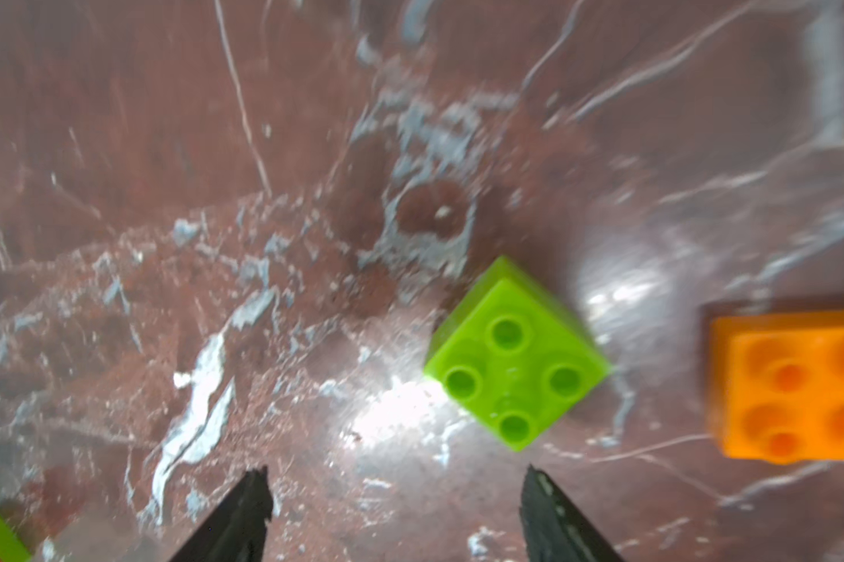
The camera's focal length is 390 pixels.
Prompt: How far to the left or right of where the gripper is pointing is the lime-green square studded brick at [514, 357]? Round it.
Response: right: 3 centimetres

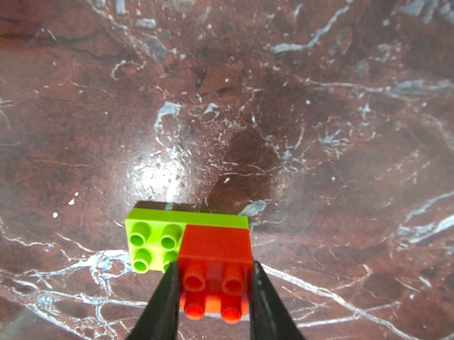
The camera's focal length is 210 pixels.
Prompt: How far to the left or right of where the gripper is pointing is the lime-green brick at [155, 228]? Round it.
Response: left: 3 centimetres

